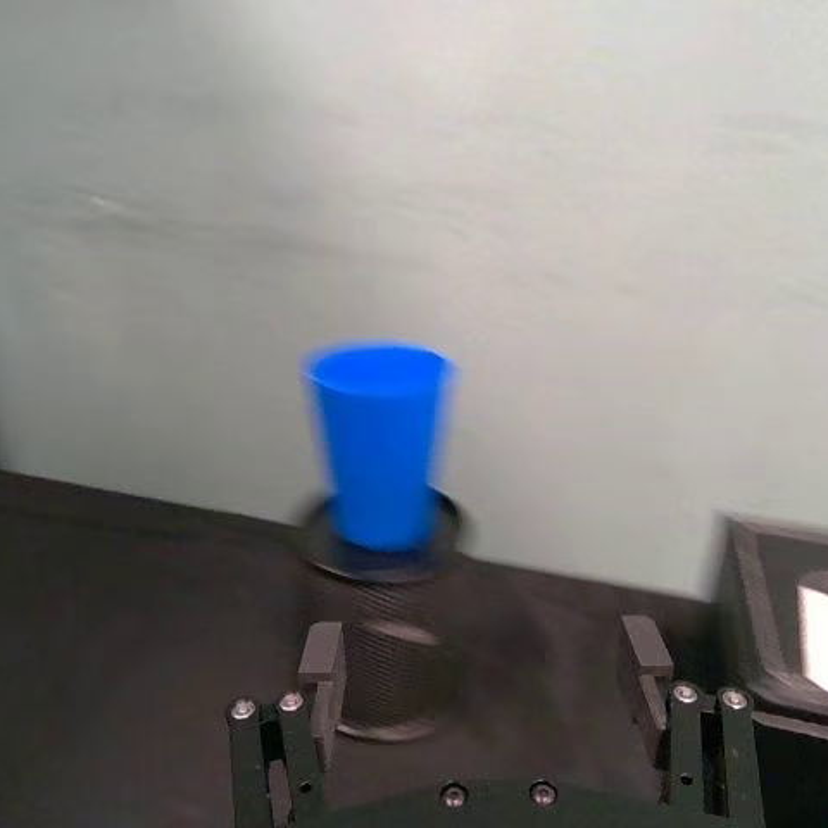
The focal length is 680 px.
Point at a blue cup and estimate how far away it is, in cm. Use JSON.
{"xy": [363, 406], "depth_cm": 27.4}
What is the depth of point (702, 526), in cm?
74.4
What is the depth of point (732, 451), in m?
0.701
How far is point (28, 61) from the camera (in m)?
0.727
